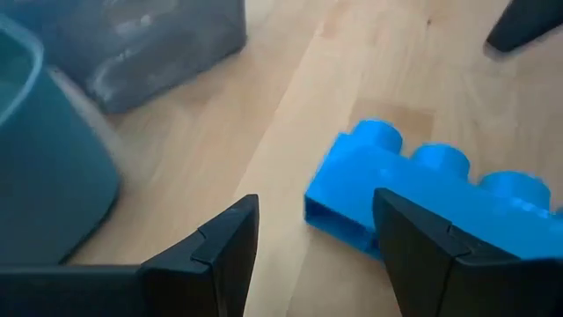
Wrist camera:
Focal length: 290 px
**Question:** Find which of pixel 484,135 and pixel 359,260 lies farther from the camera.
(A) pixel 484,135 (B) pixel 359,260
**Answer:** (A) pixel 484,135

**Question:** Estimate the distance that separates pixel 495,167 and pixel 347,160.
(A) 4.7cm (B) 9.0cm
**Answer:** (B) 9.0cm

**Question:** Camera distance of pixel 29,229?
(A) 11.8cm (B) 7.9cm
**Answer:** (A) 11.8cm

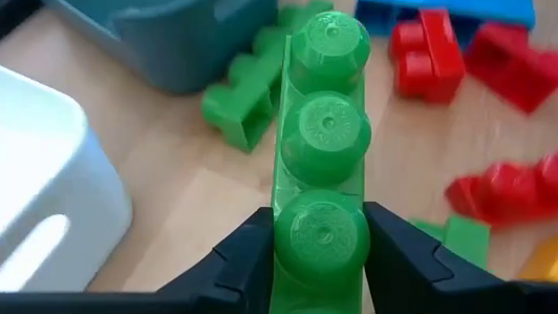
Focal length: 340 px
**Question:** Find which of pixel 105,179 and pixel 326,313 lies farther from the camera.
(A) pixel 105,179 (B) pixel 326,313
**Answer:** (A) pixel 105,179

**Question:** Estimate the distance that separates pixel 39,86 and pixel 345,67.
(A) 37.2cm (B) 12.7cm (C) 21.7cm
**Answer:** (B) 12.7cm

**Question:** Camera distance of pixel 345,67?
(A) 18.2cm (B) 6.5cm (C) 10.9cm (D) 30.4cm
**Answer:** (C) 10.9cm

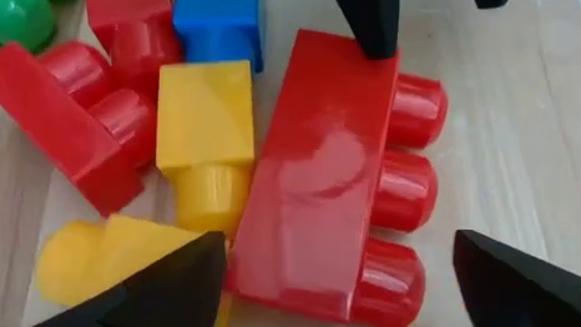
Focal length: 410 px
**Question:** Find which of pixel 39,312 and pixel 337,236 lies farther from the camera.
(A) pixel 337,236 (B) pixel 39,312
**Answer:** (B) pixel 39,312

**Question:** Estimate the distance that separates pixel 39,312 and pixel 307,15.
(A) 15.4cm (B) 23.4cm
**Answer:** (A) 15.4cm

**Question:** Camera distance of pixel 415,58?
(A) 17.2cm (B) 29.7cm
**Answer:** (A) 17.2cm

